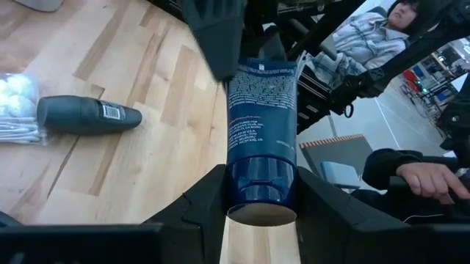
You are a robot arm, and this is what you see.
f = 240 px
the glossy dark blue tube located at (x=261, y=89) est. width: 3 centimetres
